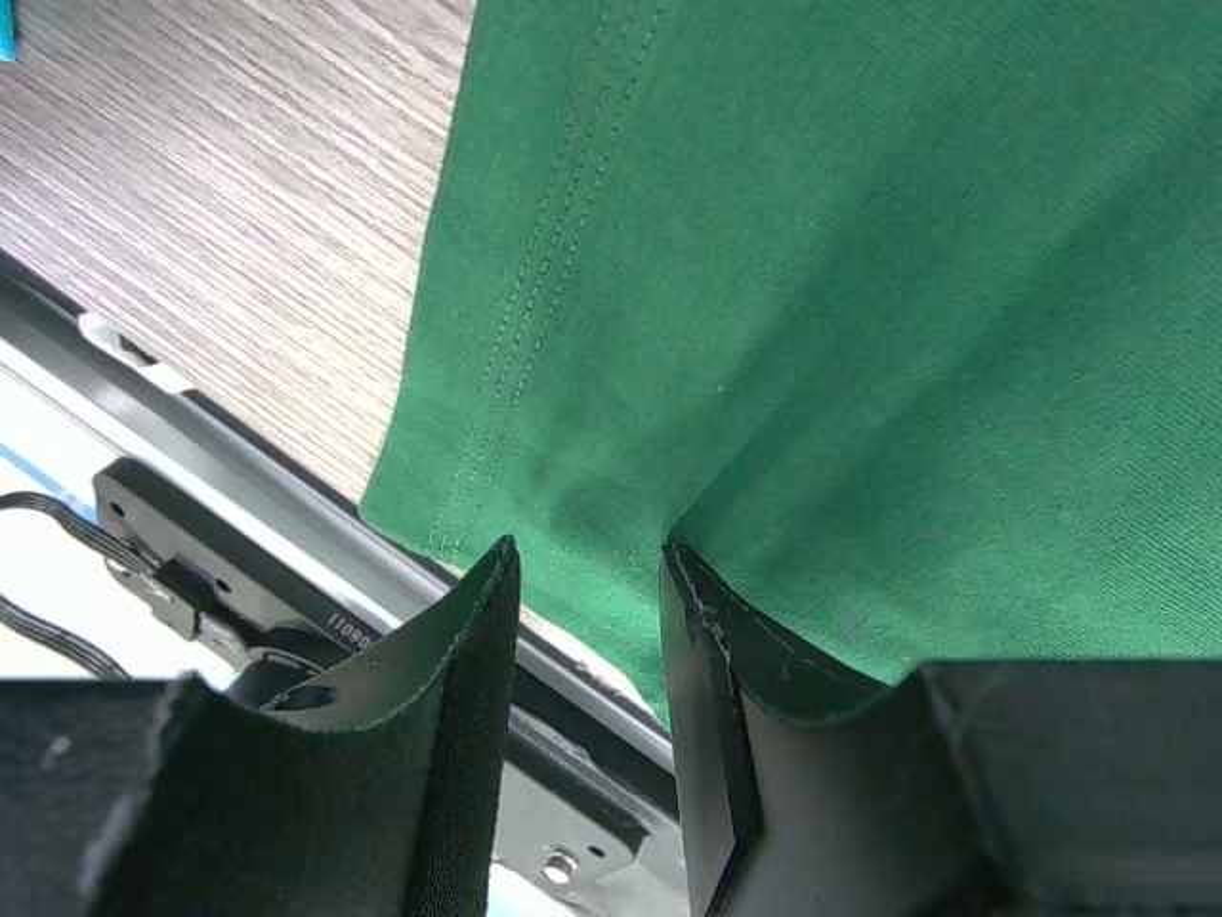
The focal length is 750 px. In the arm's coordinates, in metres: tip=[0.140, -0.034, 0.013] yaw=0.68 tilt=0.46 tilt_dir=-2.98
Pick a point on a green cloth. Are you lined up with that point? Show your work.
Green cloth: at (833, 295)
Spot straight below the gripper: (602, 544)
Error right in the picture ≈ 0.036 m
Error up in the picture ≈ 0.060 m
Picture right, in the arm's axes = (cos(yaw), sin(yaw)) = (cos(0.68), sin(0.68)) = (0.778, 0.629)
Picture up, in the arm's axes = (-sin(yaw), cos(yaw)) = (-0.629, 0.778)
Move = error right × picture right + error up × picture up = 0.036 × (0.778, 0.629) + 0.060 × (-0.629, 0.778) = (-0.010, 0.069) m
Target = tip + move = (0.140, -0.034) + (-0.010, 0.069) = (0.130, 0.035) m
Length of the move = √((-0.010)² + 0.069²) = 0.070 m
Lined up (within 0.02 m)? 0.070 ≥ 0.02, so no
